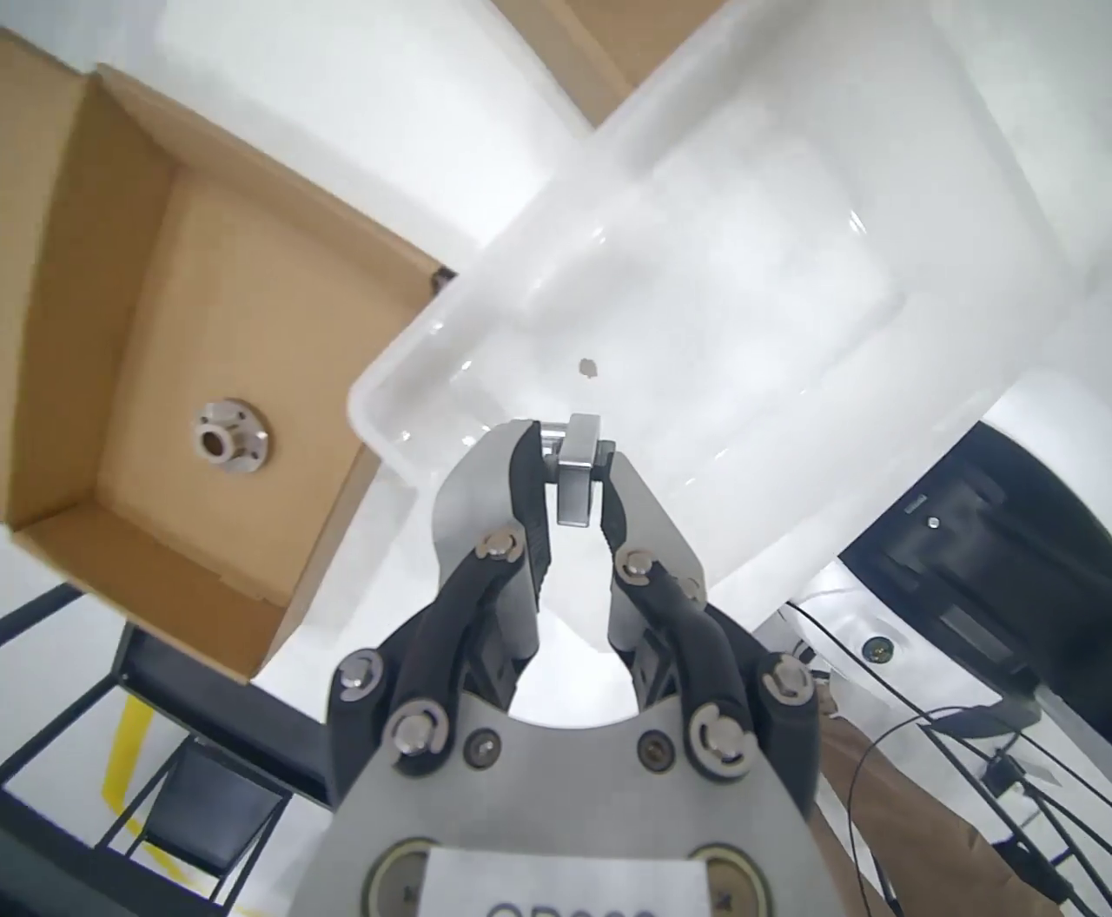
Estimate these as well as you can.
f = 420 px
Query: Is the round metal flange at (229, 431) more than 2.4cm in width? Return JSON.
Result: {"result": true}
